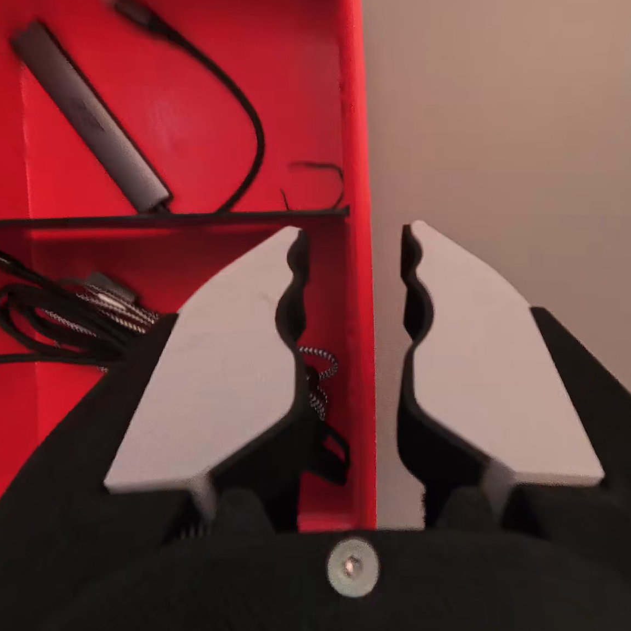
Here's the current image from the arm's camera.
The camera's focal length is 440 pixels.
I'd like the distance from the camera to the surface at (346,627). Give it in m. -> 0.050 metres
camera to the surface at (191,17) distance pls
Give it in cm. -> 23.3 centimetres
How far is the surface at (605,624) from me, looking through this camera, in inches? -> 1.9 inches
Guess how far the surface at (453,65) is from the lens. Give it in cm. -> 21.8 centimetres
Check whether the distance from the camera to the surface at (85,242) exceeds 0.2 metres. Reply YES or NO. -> YES
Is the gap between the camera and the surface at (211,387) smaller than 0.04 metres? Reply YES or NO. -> NO
